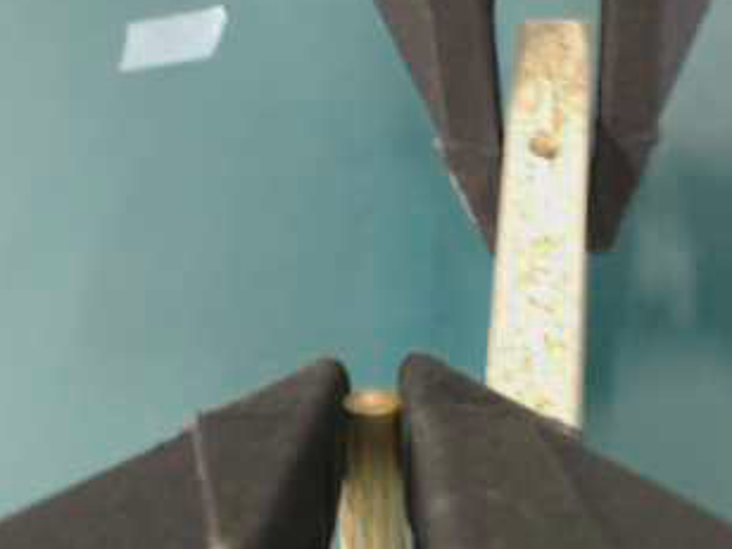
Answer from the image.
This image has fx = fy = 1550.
(1) What's the z-distance of the spot at pixel x=481, y=250 from the camera in centimeters?
Solution: 36.6cm.
(2) how far is the spot at pixel x=48, y=186 from the spot at pixel x=697, y=286 in real life
Use centimeters.
Solution: 17.3cm.
(3) Please estimate how far the rod at x=371, y=512 lies from the spot at pixel x=730, y=81. Use centimeters.
Solution: 25.4cm.
(4) What depth would a depth sensor at the camera report for the rod at x=371, y=512 in centimeters?
Solution: 15.7cm.
(5) What depth does the camera see the spot at pixel x=730, y=81 at in centimeters?
Solution: 38.3cm.
(6) In this picture, how far from the camera is the spot at pixel x=48, y=186 in centimeters?
Solution: 41.1cm.
(7) So how far away from us is the spot at pixel x=550, y=362 in this picture in centimeters?
Solution: 26.2cm.
